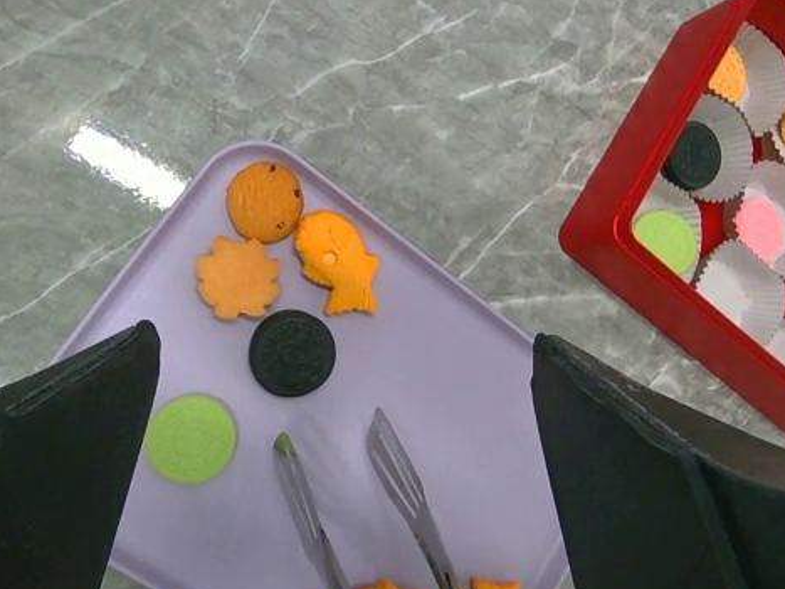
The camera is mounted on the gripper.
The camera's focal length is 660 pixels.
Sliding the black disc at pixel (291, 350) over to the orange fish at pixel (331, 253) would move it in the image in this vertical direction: up.
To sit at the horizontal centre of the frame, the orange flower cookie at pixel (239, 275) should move right.
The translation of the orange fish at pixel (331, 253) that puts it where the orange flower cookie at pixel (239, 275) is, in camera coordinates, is 1.8 in left, 0.5 in down and 0.5 in back.
